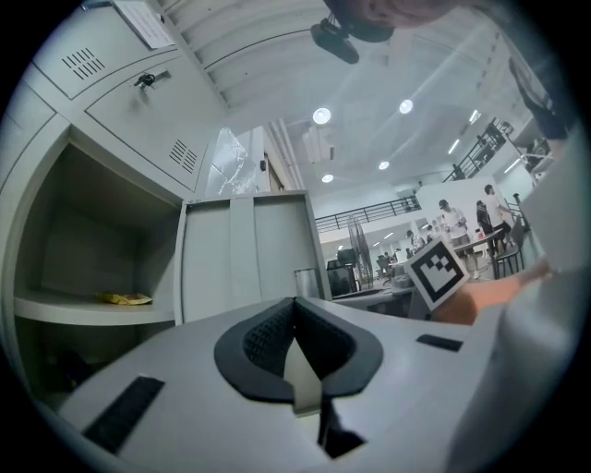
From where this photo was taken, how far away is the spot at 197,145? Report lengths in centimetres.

Roughly 27.9 centimetres.

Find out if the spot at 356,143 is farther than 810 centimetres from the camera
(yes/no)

No.

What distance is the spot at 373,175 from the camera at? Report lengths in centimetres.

Roughly 539.7 centimetres.

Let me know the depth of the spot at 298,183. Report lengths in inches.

Roughly 222.2 inches.

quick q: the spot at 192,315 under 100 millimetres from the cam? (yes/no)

No.

